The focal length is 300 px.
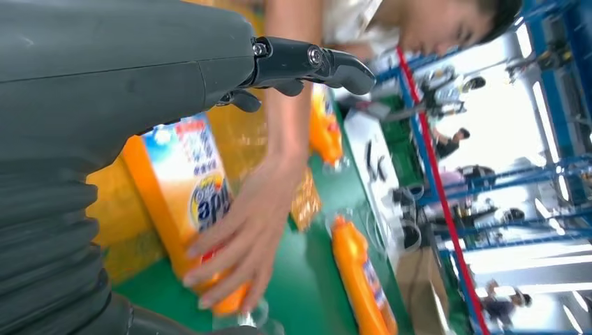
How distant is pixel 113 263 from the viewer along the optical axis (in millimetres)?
262

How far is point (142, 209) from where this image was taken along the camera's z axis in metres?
0.298

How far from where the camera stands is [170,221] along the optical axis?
0.285m

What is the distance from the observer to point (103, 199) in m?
0.269

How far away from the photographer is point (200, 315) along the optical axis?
0.321 metres

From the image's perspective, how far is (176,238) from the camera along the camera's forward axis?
0.288 meters
